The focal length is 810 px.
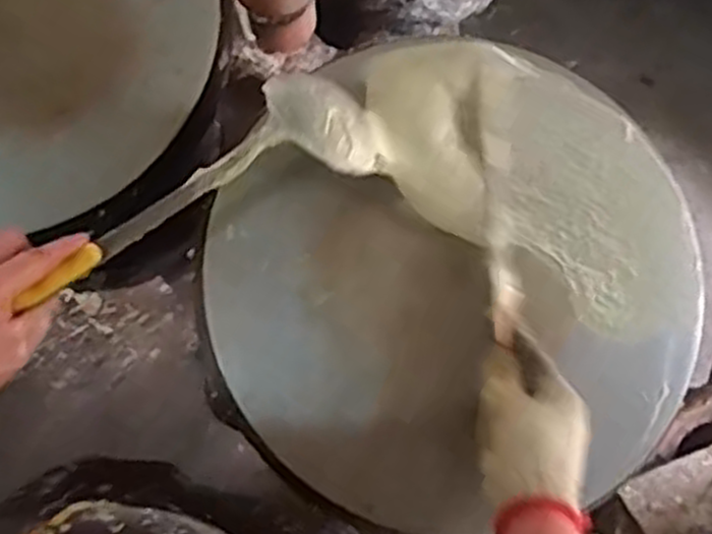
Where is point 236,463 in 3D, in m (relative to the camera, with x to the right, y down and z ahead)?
(-0.207, 0.331, 1.419)

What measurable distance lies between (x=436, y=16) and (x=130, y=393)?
822mm

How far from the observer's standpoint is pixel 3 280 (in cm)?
48.5

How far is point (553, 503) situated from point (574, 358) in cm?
16.6

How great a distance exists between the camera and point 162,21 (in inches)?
26.64

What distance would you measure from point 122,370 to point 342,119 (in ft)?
3.214

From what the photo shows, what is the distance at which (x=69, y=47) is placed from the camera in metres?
0.669

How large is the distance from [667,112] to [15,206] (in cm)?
132.1

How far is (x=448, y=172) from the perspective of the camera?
0.637 m

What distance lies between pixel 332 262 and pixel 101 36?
0.277 metres

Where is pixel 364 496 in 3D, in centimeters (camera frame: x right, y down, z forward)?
(0.5, 17.2, 63.6)

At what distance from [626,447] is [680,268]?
0.490ft

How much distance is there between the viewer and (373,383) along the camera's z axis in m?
0.640

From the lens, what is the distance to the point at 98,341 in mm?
1427

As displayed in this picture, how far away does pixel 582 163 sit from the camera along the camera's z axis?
2.197ft

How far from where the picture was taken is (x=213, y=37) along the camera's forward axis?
0.673m

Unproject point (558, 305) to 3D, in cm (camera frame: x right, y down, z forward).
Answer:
(15.8, 2.8, 65.1)

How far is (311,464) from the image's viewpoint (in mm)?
635
